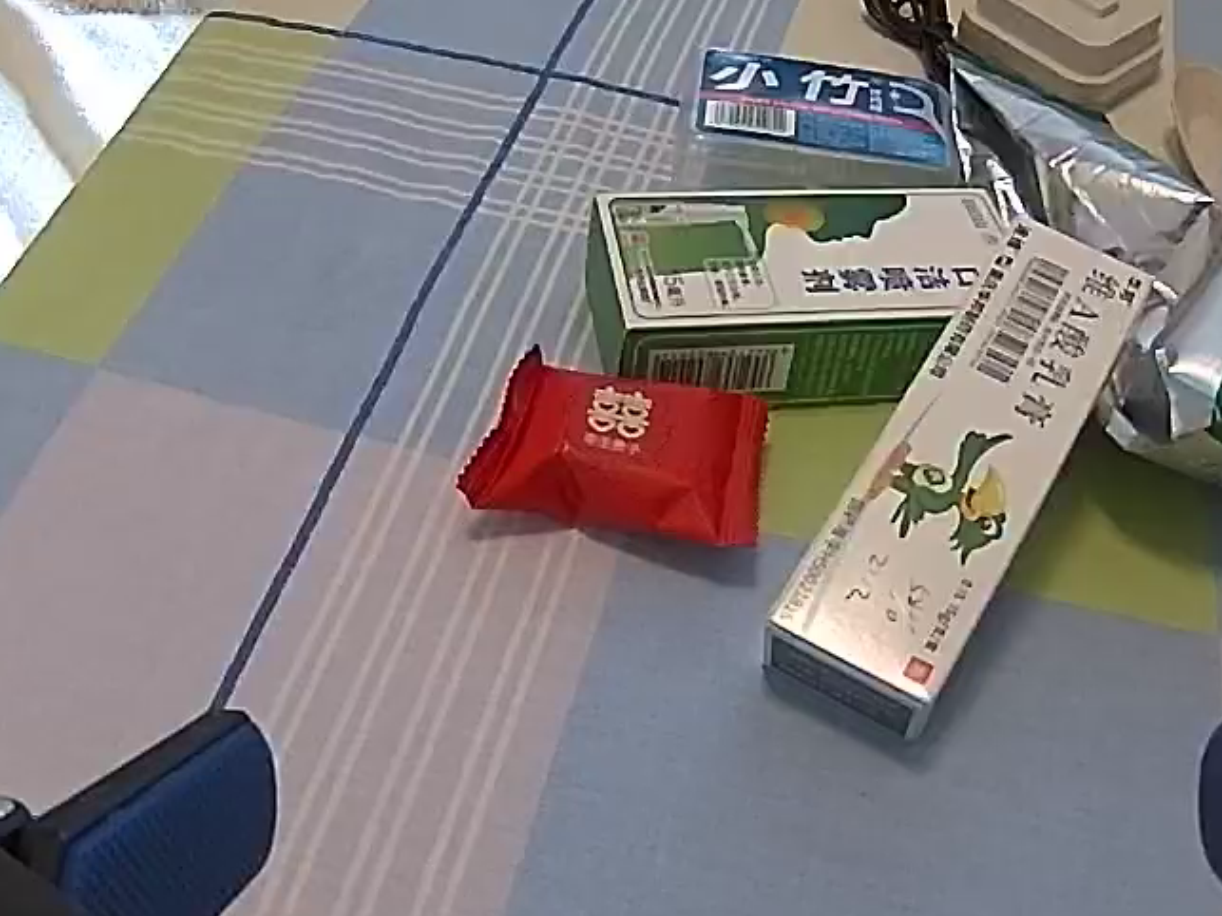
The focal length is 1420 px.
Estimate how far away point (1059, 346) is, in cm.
32.7
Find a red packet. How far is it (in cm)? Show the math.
Pixel: (582, 445)
Endpoints: (494, 427), (758, 471)
Apparent span = √((758 - 494)² + (471 - 427)²) = 268 px
Real span ≈ 6.3 cm
Depth = focal length × real span / apparent span = 1420 × 6.3 / 268 = 33.4 cm
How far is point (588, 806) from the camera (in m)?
0.283
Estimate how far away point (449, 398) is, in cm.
36.0
